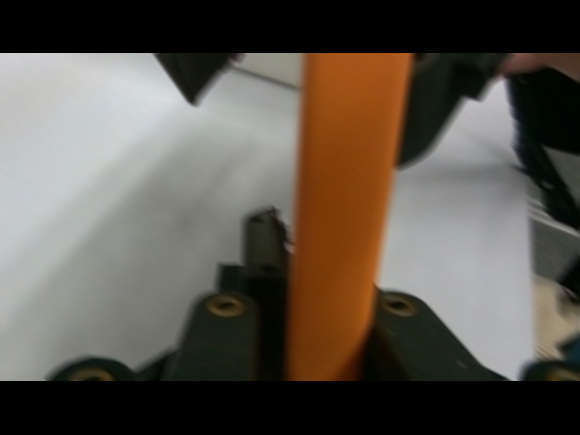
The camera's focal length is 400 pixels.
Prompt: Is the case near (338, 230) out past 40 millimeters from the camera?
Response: Yes.

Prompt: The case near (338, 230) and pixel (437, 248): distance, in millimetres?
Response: Around 204 millimeters.

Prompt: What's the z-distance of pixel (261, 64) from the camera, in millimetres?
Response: Around 328 millimeters.

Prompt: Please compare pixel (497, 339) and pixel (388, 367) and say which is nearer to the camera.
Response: Pixel (388, 367).

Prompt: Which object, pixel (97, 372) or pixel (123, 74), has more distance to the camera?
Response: Pixel (123, 74).

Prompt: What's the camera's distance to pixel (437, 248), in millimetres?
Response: Around 249 millimeters.

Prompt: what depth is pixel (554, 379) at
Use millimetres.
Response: Around 61 millimeters.

